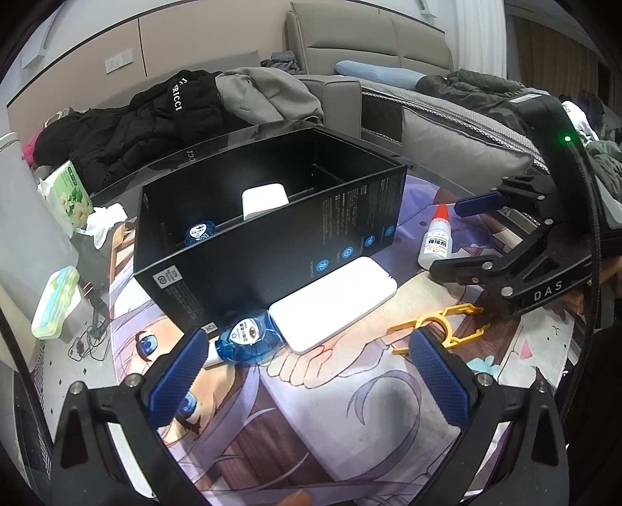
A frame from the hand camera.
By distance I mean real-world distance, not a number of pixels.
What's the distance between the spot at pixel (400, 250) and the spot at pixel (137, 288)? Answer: 239 millimetres
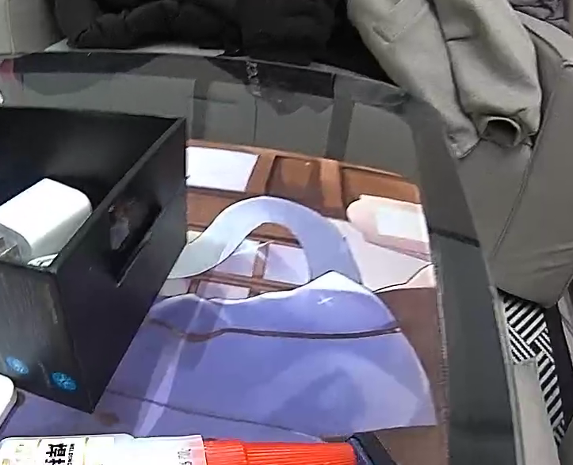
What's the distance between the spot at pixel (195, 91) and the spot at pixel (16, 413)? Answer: 382 millimetres
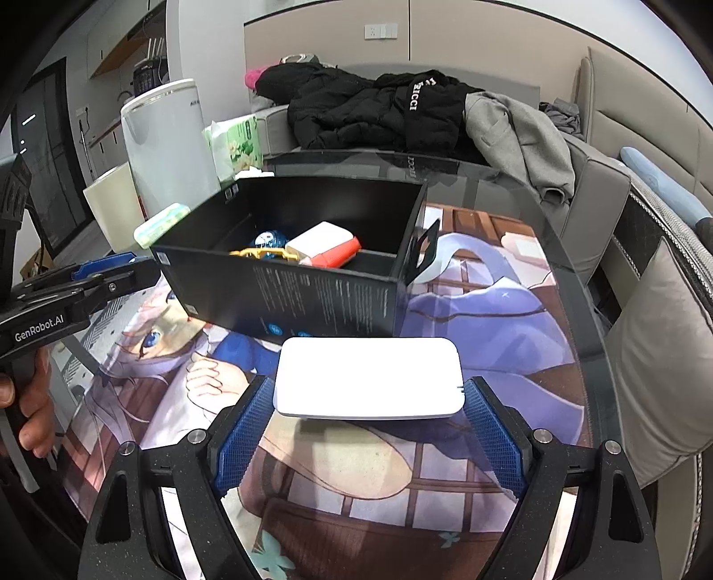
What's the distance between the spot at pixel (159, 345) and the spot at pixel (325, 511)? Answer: 180 millimetres
